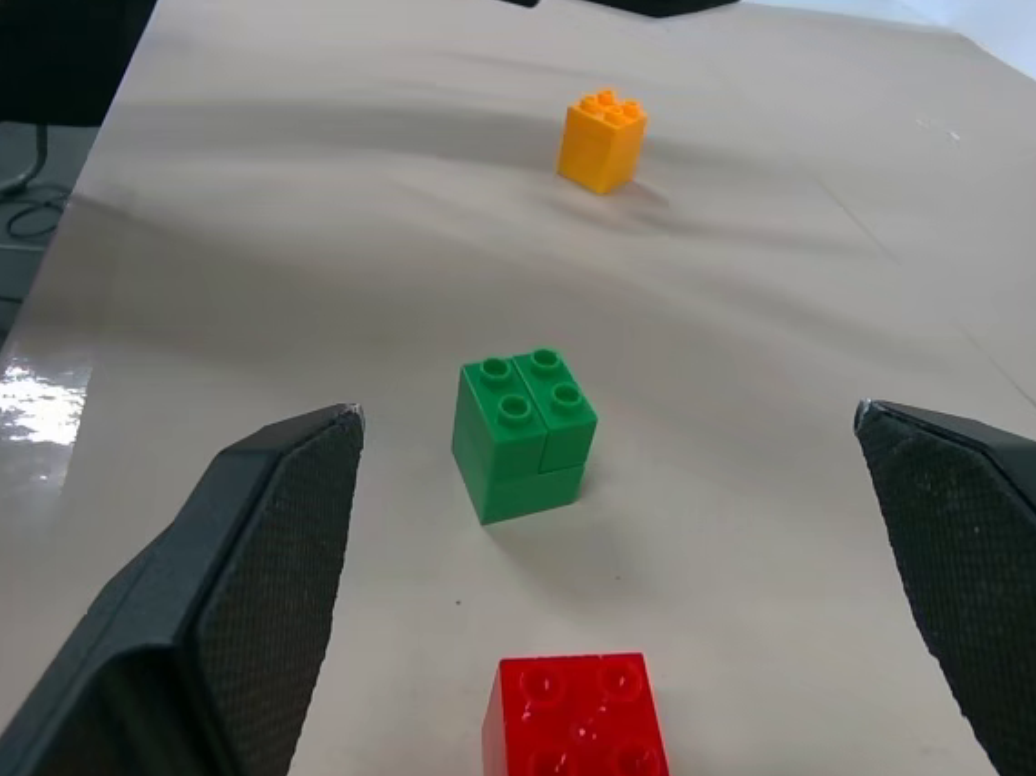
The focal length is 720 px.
If the red cube @ (x=571, y=724) and the orange-yellow cube @ (x=602, y=126) were slid sideways until both sat on one line of sight from the camera, which would be hidden behind the other, the orange-yellow cube @ (x=602, y=126) or the red cube @ (x=571, y=724)? The orange-yellow cube.
Suppose a cable pulls the orange-yellow cube @ (x=602, y=126) and the red cube @ (x=571, y=724) toward the lens at the same speed. Does the orange-yellow cube @ (x=602, y=126) arrive first? No.
